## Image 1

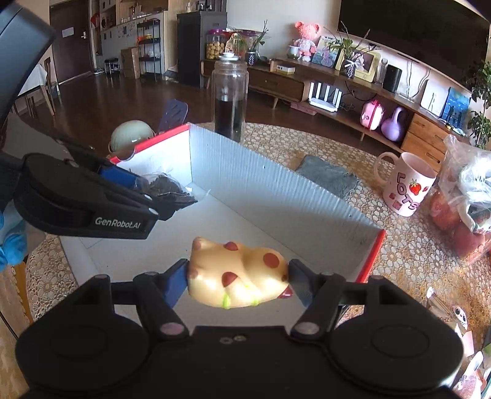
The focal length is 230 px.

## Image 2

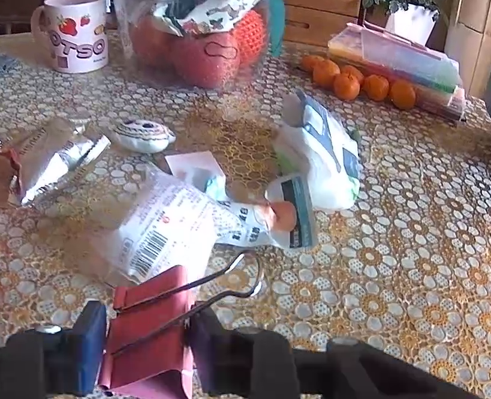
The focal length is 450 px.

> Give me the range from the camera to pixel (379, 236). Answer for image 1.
It's about 7 inches away.
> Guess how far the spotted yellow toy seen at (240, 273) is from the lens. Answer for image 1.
5 inches or so.
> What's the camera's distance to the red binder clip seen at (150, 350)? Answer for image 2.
It's roughly 5 inches from the lens.
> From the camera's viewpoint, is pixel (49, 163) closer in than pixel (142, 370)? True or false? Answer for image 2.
false
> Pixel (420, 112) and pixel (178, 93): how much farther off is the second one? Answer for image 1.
About 42 inches.
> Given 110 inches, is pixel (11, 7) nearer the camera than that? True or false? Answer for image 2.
true
